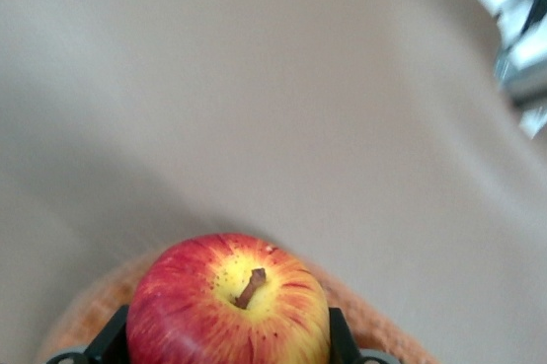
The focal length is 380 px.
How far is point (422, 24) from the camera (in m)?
0.352
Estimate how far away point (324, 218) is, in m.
0.330
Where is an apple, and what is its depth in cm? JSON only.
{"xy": [228, 340], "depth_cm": 11.1}
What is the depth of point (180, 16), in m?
0.321
